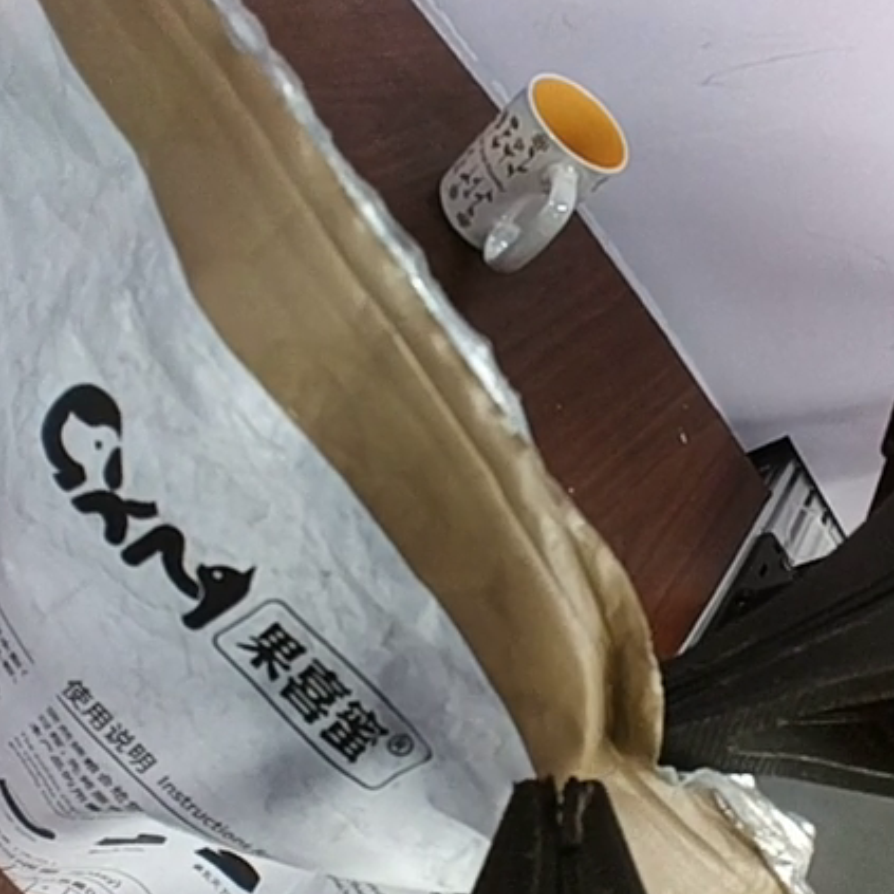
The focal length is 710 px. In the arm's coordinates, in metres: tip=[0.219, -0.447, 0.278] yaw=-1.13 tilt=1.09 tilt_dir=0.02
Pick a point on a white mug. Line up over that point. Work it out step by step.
White mug: at (554, 146)
Where the gripper would land: (456, 811)
Offset right in the image ≈ 0.102 m
Offset up in the image ≈ 0.372 m
Image right, in the arm's axes = (cos(yaw), sin(yaw)) = (cos(-1.13), sin(-1.13)) = (0.427, -0.904)
Image up, in the arm's axes = (-sin(yaw), cos(yaw)) = (0.904, 0.427)
Move = offset right * image right + offset up * image up = 0.102 * (0.427, -0.904) + 0.372 * (0.904, 0.427) = (0.380, 0.067) m
Goal = tip + move = (0.219, -0.447) + (0.380, 0.067) = (0.599, -0.380) m
Distance to move = sqrt(0.380^2 + 0.067^2) = 0.386 m
Lined up before the move (within 0.02 m)? 0.386 >= 0.02, so no
